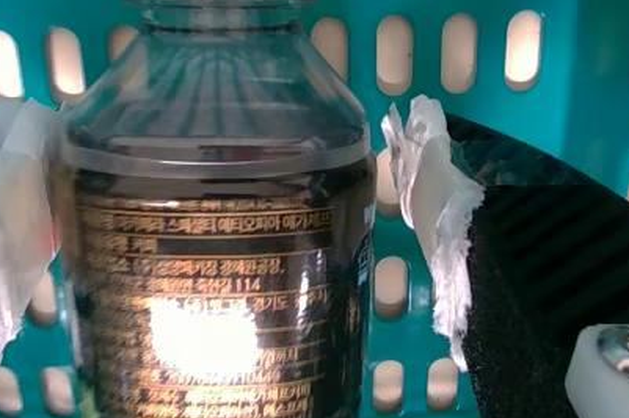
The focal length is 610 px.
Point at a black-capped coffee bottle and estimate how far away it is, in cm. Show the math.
Pixel: (223, 277)
Edges: (69, 204), (372, 204)
Size in the image = 372 − 69 = 303 px
True size ≈ 5.4 cm
Depth = focal length × true size / size in the image = 610 × 5.4 / 303 = 10.9 cm
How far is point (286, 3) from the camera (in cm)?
11.3
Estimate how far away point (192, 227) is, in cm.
10.1
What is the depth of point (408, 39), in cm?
16.7
